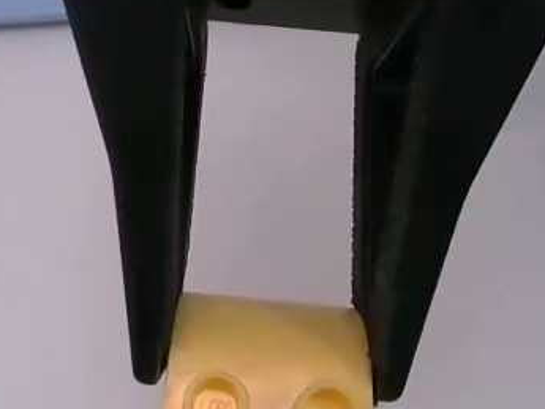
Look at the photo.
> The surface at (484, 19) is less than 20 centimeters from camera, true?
yes
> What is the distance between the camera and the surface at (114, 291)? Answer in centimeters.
37.6 centimeters
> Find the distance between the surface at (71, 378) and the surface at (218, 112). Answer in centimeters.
21.0 centimeters
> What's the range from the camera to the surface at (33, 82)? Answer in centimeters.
47.6 centimeters
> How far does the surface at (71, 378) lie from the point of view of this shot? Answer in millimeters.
346 millimeters
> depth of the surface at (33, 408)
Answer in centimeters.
33.8 centimeters
